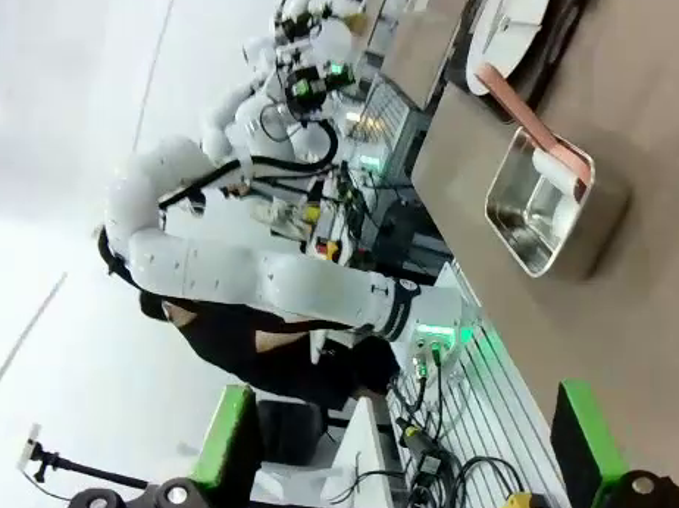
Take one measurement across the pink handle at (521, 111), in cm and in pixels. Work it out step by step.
Physical size ≈ 14.5 cm
Edges: (478, 68), (589, 181)
Apparent size = √((589 − 478)² + (181 − 68)²) = 158 px
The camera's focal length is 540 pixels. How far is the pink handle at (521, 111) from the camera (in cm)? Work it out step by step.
Distance from the camera = focal length × physical size ÷ apparent size = 540 × 14.5 ÷ 158 = 49.6 cm
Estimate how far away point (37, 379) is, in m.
2.557
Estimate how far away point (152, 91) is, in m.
3.835
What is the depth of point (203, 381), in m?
3.296
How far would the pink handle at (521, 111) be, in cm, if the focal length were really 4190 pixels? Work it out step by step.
Distance from the camera = focal length × physical size ÷ apparent size = 4190 × 14.5 ÷ 158 = 384.5 cm
